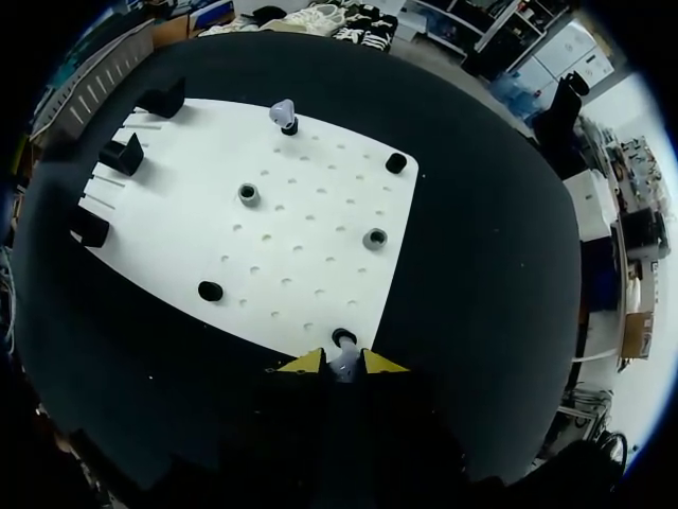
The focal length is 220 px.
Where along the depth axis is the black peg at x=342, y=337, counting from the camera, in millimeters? 122
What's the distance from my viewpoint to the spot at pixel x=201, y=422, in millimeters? 105
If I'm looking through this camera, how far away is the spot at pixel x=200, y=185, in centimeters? 12.0
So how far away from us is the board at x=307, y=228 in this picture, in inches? 5.1
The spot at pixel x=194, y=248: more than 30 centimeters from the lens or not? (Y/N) N
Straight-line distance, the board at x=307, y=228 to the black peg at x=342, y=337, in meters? 0.067
